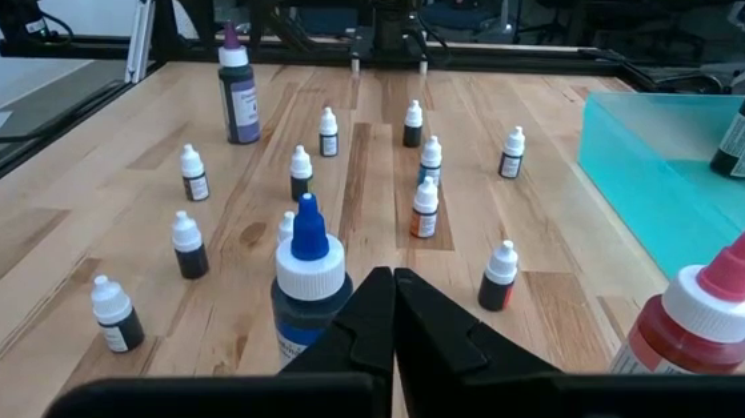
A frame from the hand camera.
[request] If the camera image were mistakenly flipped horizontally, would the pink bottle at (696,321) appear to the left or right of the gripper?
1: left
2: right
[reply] 1
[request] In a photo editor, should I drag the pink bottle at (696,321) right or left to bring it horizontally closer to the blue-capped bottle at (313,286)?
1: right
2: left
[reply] 2
